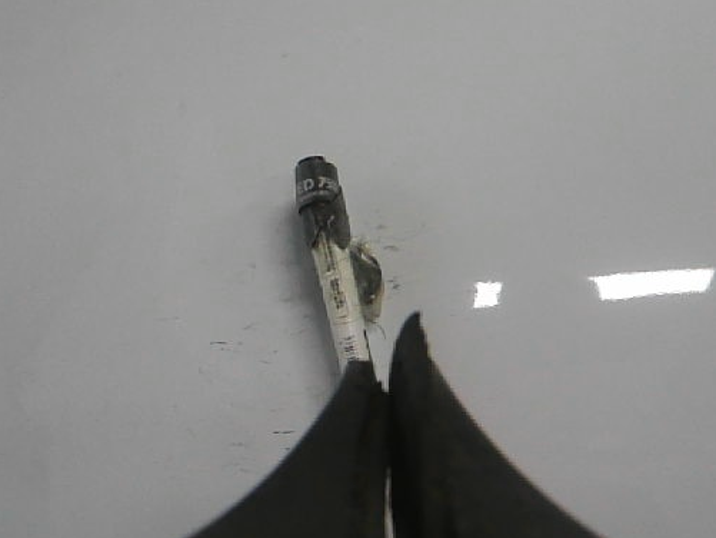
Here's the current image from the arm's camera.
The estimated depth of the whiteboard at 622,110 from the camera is 0.330 m.
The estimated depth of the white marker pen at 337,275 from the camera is 0.307 m.
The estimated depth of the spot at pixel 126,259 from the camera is 0.343 m.
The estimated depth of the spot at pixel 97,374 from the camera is 0.336 m.
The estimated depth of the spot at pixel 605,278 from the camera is 0.321 m.
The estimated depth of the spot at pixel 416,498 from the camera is 0.091 m.
